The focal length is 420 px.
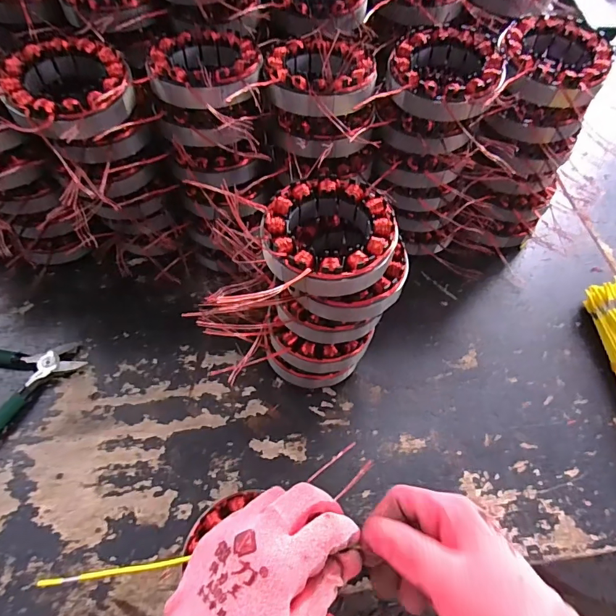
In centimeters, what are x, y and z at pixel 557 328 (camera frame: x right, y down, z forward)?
(25.0, 2.0, 41.8)

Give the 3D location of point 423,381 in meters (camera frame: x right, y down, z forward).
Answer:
(0.105, 0.068, 0.382)

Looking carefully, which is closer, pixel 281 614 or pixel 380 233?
pixel 281 614

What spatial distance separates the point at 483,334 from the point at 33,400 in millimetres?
416

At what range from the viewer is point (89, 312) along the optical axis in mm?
412

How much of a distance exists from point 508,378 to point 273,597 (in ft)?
0.911

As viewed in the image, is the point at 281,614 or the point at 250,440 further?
the point at 250,440

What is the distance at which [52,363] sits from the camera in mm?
369

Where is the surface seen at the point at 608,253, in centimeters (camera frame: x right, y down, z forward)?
(33.6, -6.0, 46.7)

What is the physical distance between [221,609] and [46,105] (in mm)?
327

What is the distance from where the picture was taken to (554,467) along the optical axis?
0.343m

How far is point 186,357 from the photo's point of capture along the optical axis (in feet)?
1.262

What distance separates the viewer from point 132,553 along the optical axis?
296 millimetres

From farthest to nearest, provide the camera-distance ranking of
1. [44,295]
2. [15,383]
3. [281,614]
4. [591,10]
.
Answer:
[591,10], [44,295], [15,383], [281,614]

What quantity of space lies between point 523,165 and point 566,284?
5.94 inches

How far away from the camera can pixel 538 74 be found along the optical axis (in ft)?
1.038

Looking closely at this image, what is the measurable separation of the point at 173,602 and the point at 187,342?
21.1 cm

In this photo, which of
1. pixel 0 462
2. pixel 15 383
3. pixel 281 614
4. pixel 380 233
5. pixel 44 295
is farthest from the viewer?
pixel 44 295

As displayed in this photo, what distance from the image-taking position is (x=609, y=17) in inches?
25.32

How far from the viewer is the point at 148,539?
30.1cm

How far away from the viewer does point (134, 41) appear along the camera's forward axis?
15.14 inches

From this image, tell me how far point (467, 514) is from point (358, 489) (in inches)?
3.82

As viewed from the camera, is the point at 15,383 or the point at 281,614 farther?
the point at 15,383
